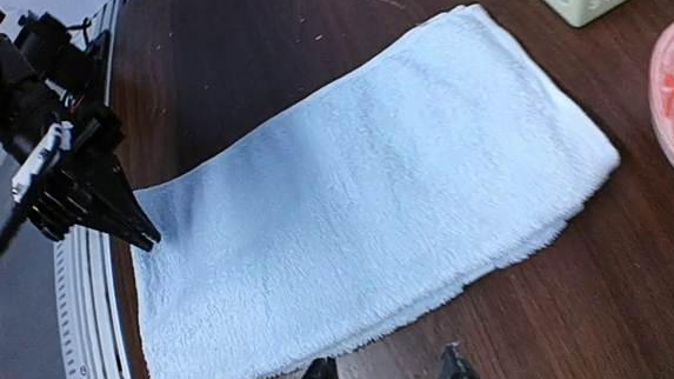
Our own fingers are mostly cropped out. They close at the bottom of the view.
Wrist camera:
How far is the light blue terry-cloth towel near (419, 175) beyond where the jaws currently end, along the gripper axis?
Approx. 0.155m.
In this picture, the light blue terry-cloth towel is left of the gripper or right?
Right.
